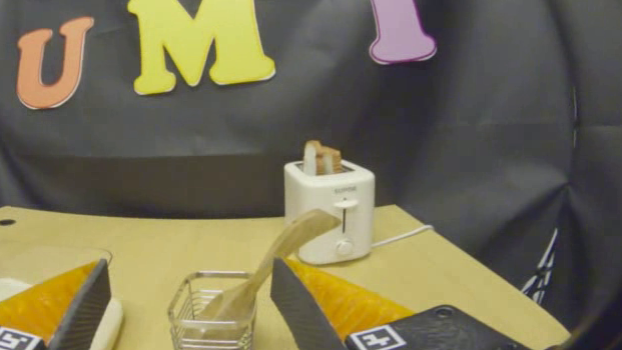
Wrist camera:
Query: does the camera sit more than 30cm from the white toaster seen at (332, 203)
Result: Yes.
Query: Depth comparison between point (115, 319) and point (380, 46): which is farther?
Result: My answer is point (380, 46).
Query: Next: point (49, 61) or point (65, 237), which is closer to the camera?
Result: It's point (65, 237).
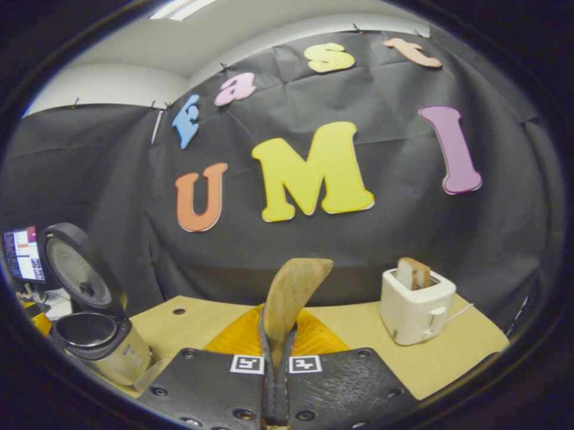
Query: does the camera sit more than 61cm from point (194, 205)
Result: Yes.
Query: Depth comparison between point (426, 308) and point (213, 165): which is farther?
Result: My answer is point (213, 165).
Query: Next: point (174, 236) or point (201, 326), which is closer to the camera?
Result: It's point (201, 326).
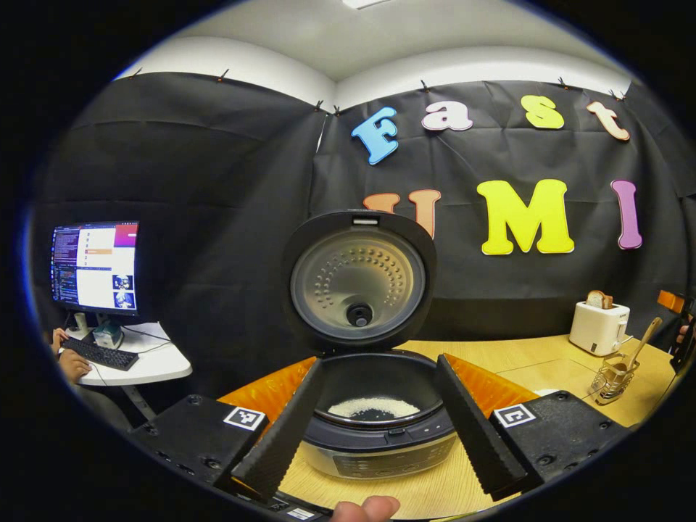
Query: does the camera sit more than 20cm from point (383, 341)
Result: Yes.
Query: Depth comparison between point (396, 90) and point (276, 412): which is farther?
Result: My answer is point (396, 90).
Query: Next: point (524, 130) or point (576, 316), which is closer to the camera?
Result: It's point (576, 316).
